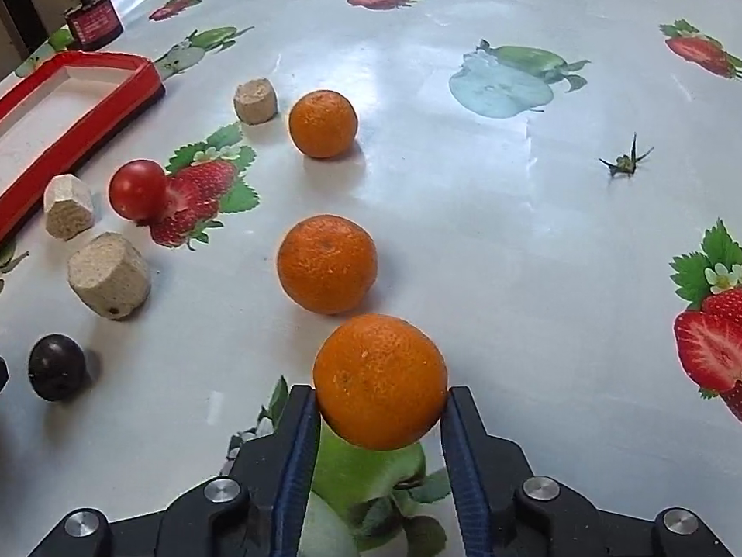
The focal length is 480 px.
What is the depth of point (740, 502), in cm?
11.2
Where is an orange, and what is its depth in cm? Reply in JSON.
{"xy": [379, 378], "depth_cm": 10.8}
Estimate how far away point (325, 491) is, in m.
0.141
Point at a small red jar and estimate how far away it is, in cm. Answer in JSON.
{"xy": [94, 24], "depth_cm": 40.7}
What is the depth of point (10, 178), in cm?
28.8
